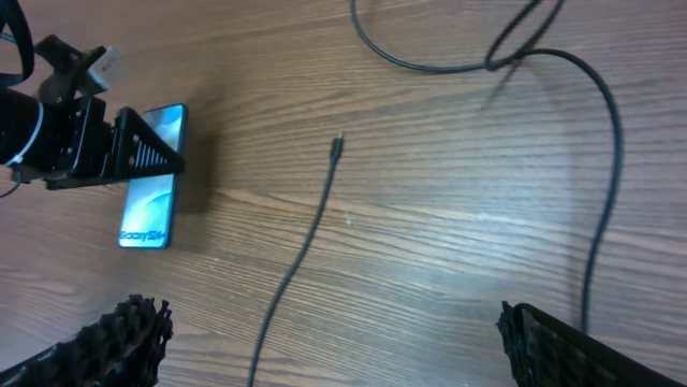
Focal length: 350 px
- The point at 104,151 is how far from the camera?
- 289 millimetres.
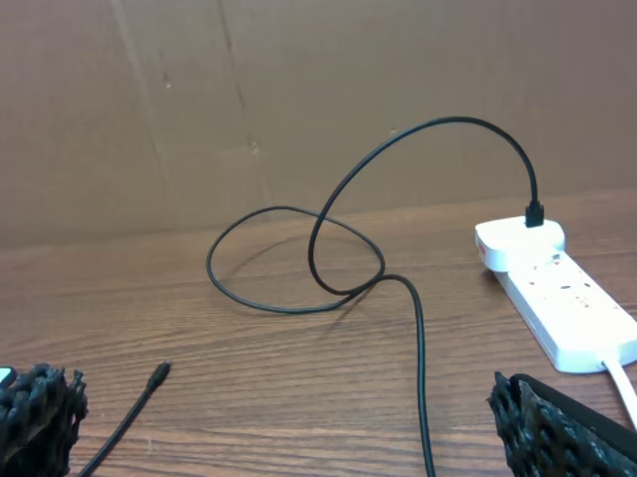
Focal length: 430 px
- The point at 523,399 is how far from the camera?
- 91 millimetres.
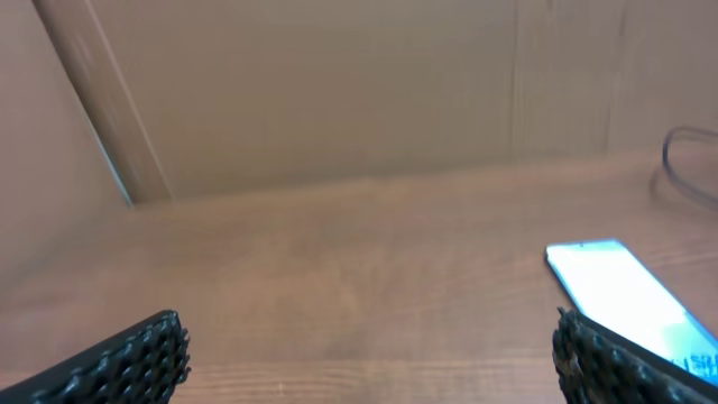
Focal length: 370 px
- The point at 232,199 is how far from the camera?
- 657 millimetres.
